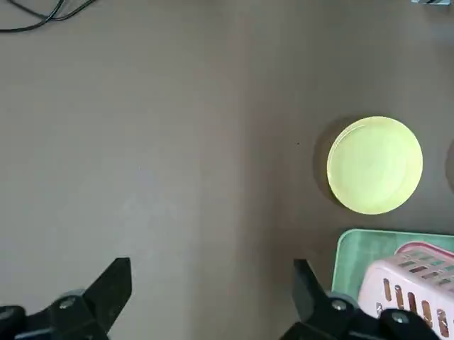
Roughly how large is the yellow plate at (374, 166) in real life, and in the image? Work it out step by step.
Actual size ≈ 18.3 cm
Edge pixels: (374, 117), (374, 213)
Size in pixels = 213 - 117 = 96 px
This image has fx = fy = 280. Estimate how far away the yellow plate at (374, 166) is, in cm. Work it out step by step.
Depth = focal length · actual size / size in pixels = 280 · 18.3 / 96 = 53.4 cm
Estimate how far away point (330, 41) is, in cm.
50.4
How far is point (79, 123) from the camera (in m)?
0.51
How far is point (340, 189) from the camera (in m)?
0.53
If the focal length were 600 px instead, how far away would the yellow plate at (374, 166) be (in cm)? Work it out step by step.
Depth = focal length · actual size / size in pixels = 600 · 18.3 / 96 = 114.4 cm
